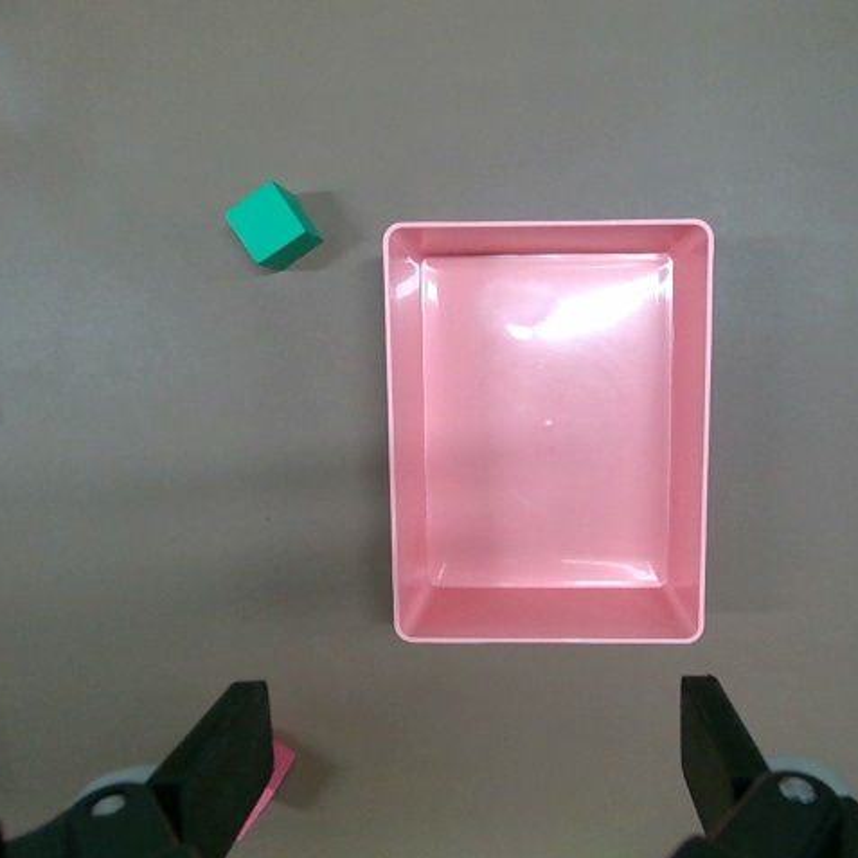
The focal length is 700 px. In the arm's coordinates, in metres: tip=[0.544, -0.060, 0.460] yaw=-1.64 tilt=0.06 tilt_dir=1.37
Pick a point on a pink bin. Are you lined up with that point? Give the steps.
Pink bin: at (405, 434)
Spot straight below the gripper: (533, 445)
Gap right in the image ≈ -0.102 m
Gap up in the image ≈ 0.017 m
Image right, in the arm's axes = (cos(yaw), sin(yaw)) = (cos(-1.64), sin(-1.64)) = (-0.069, -0.998)
Image up, in the arm's axes = (-sin(yaw), cos(yaw)) = (0.998, -0.069)
Move = gap right × image right + gap up × image up = -0.102 × (-0.069, -0.998) + 0.017 × (0.998, -0.069) = (0.024, 0.101) m
Goal = tip + move = (0.544, -0.060) + (0.024, 0.101) = (0.568, 0.041) m
Length of the move = √(0.024² + 0.101²) = 0.104 m
Lined up (within 0.02 m)? 0.104 ≥ 0.02, so no
